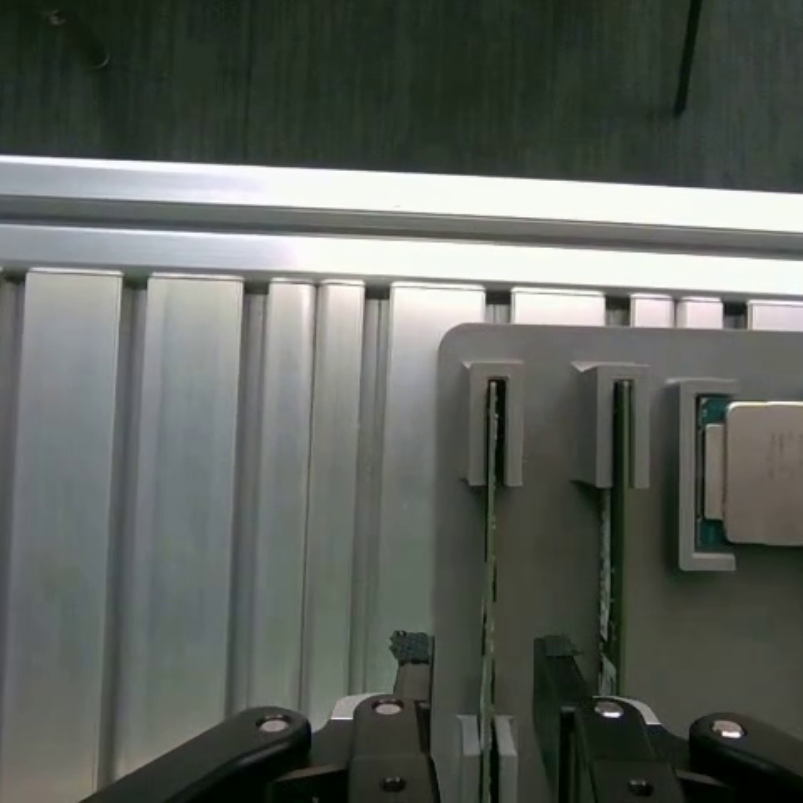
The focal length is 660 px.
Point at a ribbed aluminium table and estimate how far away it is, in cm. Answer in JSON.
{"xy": [168, 501], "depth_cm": 21.1}
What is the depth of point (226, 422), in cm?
21.2
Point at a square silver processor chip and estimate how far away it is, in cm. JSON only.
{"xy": [782, 474], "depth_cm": 19.7}
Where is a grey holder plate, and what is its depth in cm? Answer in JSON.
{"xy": [755, 670], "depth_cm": 20.8}
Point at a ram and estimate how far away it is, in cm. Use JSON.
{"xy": [492, 501], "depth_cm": 18.5}
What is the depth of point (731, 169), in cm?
108.3
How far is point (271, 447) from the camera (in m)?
0.213
